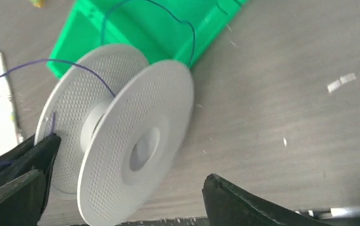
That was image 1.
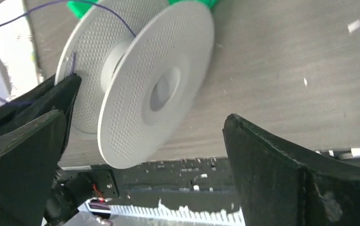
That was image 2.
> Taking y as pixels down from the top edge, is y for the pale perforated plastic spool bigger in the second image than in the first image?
no
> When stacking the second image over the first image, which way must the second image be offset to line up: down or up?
down
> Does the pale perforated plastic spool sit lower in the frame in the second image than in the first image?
no
